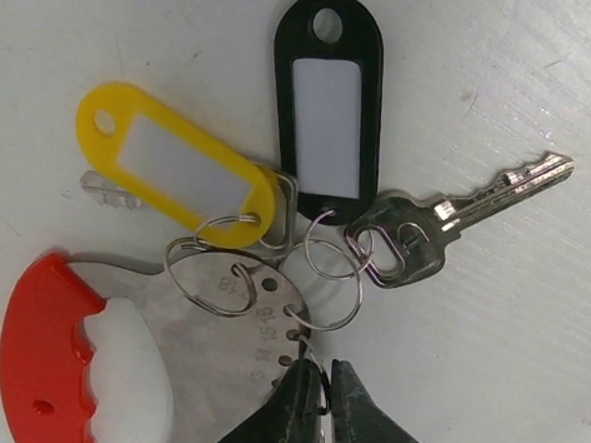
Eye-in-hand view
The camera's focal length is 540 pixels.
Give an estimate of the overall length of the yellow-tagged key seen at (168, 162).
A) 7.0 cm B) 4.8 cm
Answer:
B) 4.8 cm
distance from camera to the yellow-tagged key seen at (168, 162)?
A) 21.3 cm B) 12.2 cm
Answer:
B) 12.2 cm
